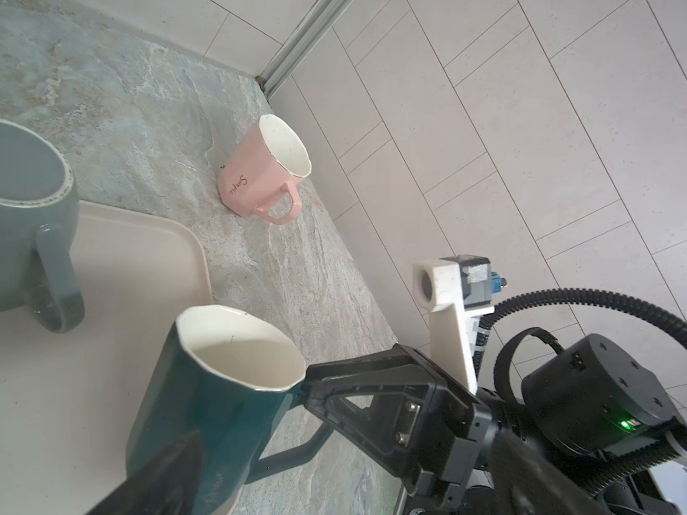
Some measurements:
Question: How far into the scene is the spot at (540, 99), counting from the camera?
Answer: It's 51.0 centimetres away.

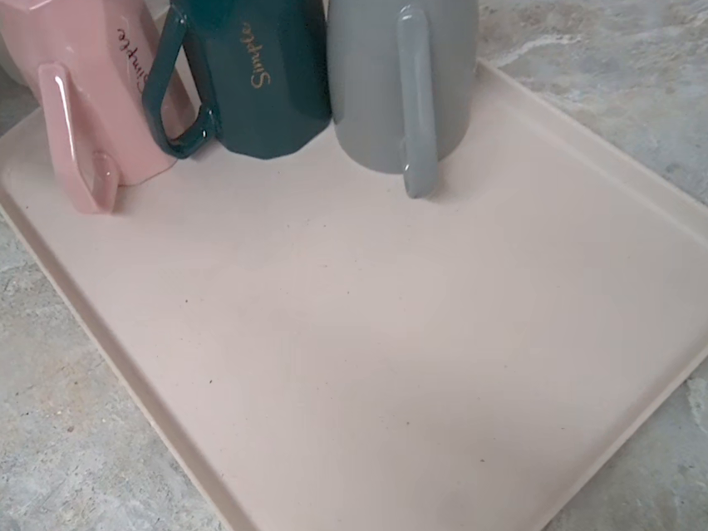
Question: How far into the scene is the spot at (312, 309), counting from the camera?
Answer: It's 30.2 centimetres away.

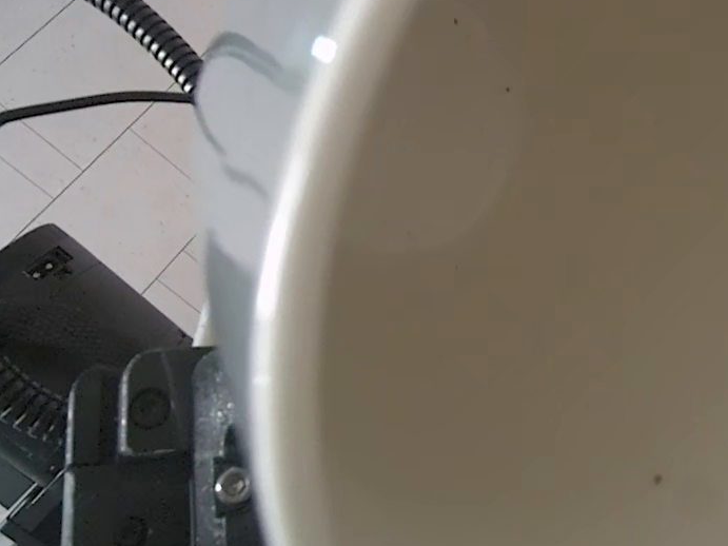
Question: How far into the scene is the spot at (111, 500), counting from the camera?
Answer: It's 17.1 centimetres away.

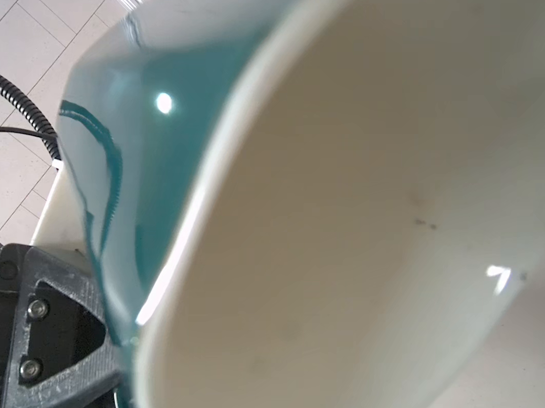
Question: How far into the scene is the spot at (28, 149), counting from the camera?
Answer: It's 62.5 centimetres away.

